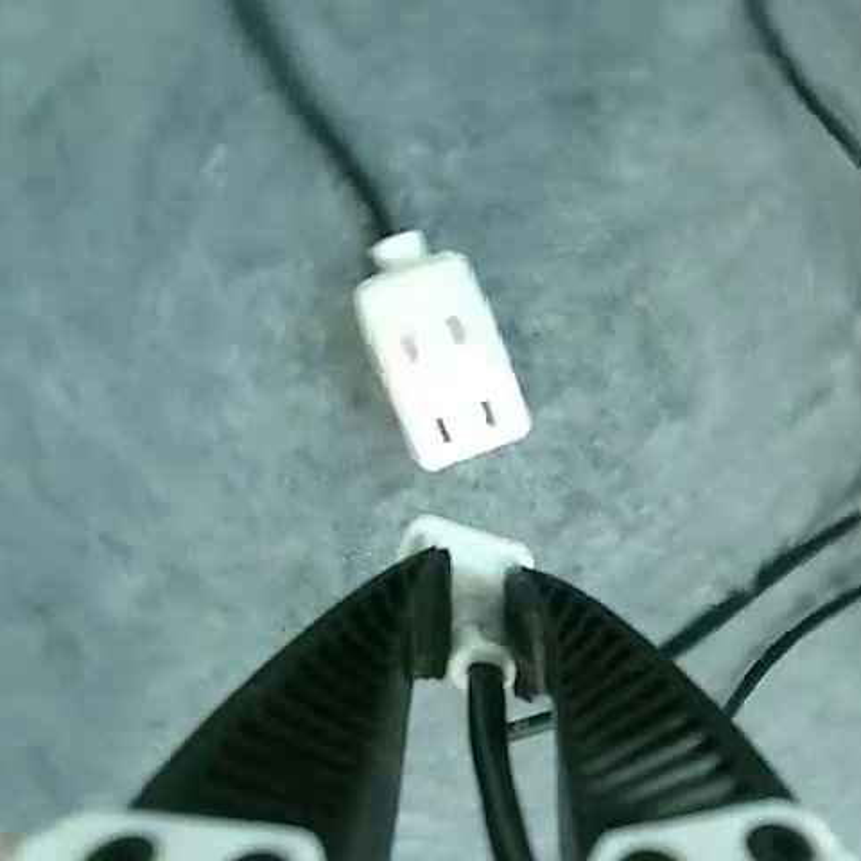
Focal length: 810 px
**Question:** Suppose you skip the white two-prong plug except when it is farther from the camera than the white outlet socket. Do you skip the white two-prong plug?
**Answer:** yes

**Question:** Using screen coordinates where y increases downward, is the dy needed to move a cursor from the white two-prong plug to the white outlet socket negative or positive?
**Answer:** negative

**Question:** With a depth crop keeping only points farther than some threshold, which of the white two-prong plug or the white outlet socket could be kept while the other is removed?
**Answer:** the white outlet socket

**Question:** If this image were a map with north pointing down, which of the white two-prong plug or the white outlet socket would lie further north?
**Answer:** the white two-prong plug

